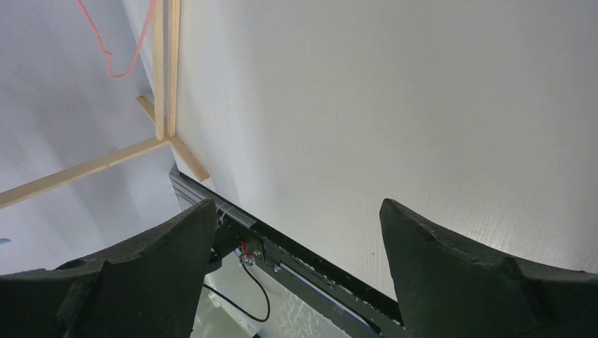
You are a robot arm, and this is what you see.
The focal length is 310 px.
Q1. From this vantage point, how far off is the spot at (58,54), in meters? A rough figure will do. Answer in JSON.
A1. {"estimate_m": 0.62}

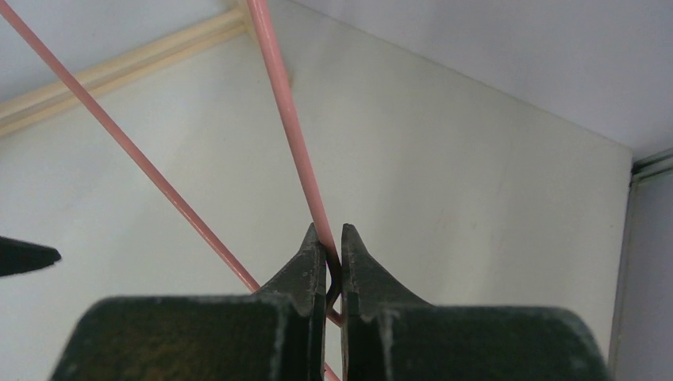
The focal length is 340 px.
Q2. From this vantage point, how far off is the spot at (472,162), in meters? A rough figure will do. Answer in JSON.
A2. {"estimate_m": 0.57}

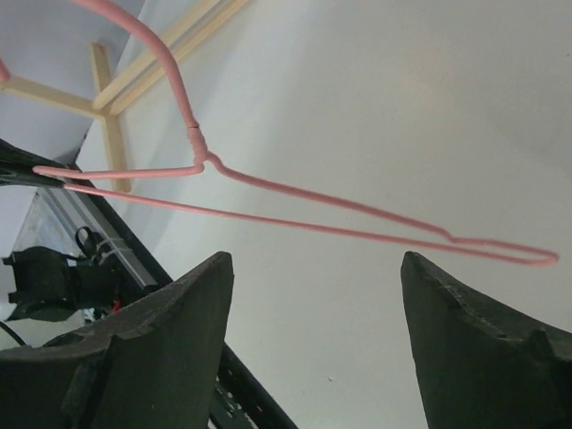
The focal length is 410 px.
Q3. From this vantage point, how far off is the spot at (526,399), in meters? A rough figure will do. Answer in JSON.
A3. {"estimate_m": 0.06}

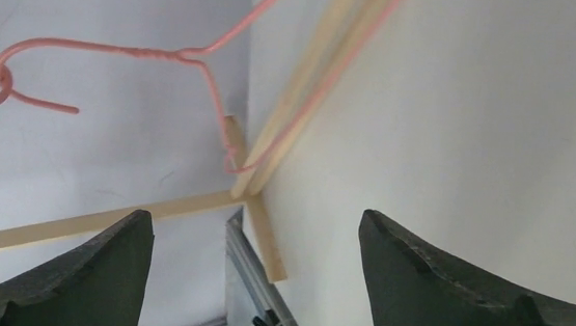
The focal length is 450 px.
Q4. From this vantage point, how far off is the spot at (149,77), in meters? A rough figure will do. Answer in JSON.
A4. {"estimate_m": 0.66}

